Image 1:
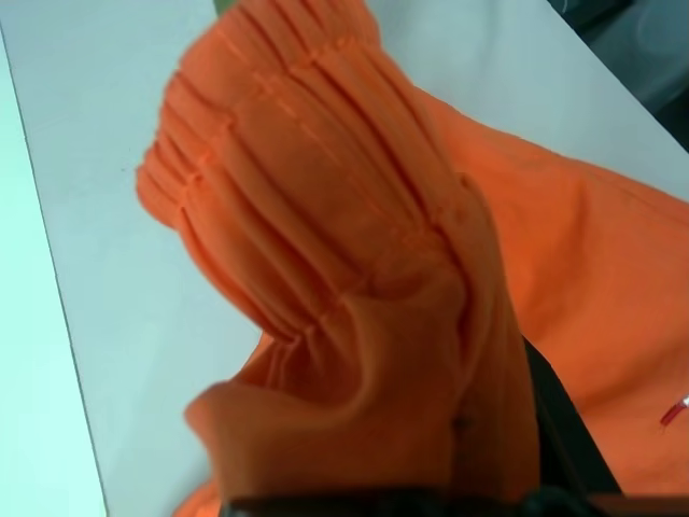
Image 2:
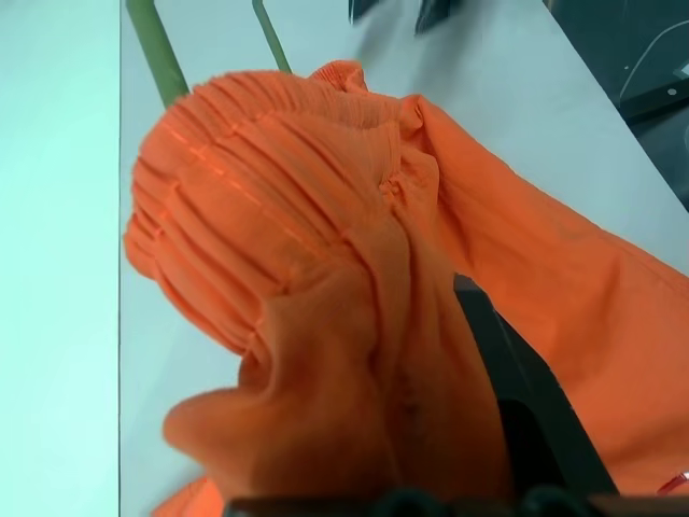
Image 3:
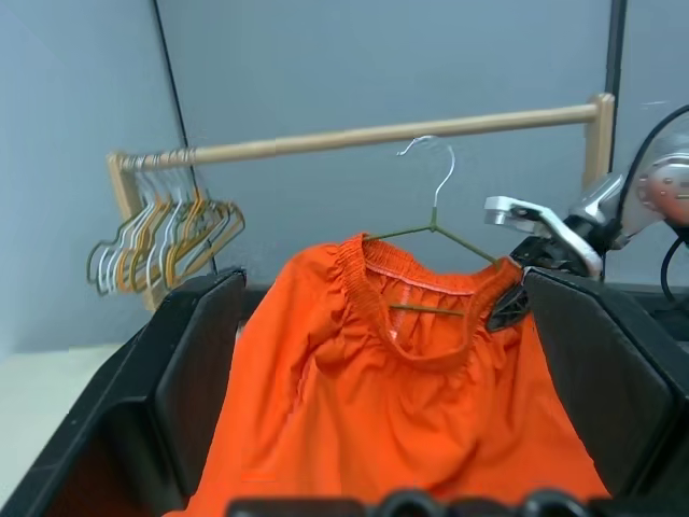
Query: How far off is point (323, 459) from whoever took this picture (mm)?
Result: 330
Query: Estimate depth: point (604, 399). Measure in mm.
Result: 75
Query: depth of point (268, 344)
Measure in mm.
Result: 354
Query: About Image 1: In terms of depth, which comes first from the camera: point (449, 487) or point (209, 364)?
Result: point (449, 487)
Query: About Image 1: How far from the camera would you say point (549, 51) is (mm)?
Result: 256
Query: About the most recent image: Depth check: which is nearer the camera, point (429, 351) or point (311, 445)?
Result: point (311, 445)
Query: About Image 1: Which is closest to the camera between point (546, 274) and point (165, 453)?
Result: point (546, 274)
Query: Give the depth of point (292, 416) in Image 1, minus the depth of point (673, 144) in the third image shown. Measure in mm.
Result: -274
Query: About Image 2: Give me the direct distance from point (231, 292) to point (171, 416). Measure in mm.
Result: 30
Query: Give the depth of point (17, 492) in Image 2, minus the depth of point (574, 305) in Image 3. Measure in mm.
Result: 211
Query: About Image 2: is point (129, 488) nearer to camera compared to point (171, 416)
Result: no
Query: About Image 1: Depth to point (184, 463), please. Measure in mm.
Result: 253
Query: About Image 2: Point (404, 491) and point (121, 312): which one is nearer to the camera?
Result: point (404, 491)
